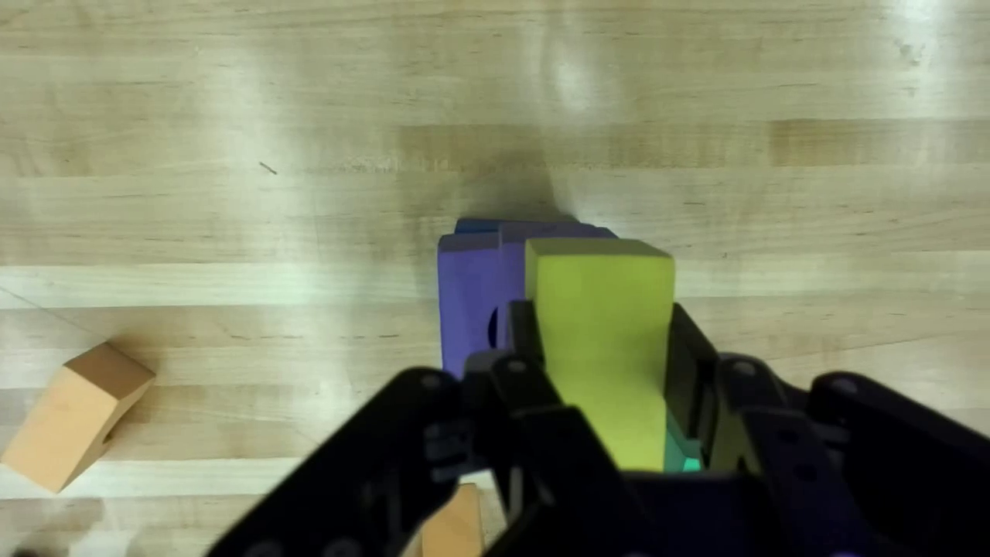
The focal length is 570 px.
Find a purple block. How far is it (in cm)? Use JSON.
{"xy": [465, 250], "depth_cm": 22.4}
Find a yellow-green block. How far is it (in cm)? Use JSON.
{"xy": [599, 279], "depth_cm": 15.4}
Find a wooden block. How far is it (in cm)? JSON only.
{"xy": [97, 385], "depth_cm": 32.0}
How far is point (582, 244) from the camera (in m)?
0.173
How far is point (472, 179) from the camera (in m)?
0.329
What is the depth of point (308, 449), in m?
0.370
